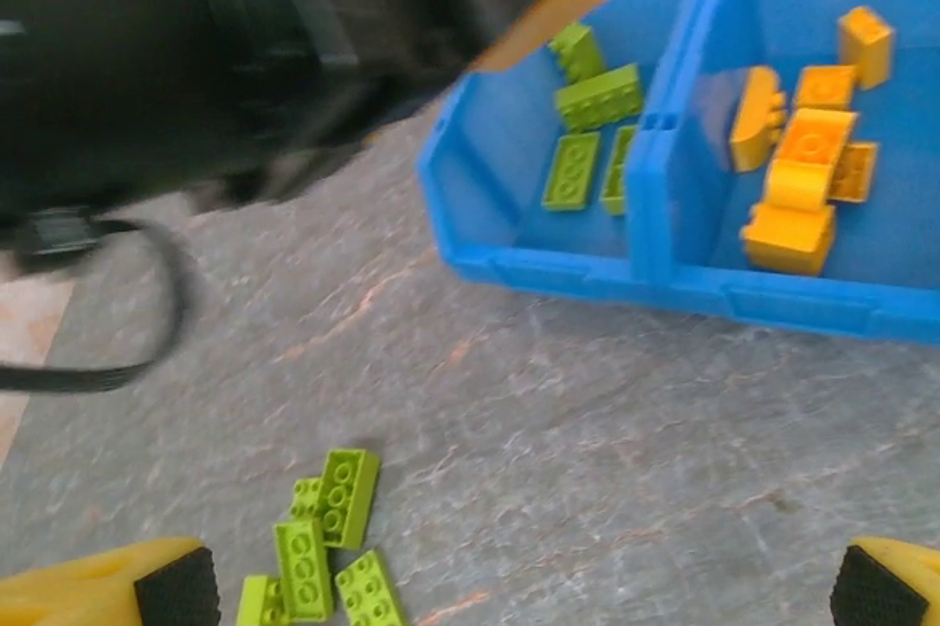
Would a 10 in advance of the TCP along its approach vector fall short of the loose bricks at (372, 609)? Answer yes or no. No.
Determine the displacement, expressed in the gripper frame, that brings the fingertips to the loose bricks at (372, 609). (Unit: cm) Left by 9.2 cm / down by 25.0 cm / forward by 20.2 cm.
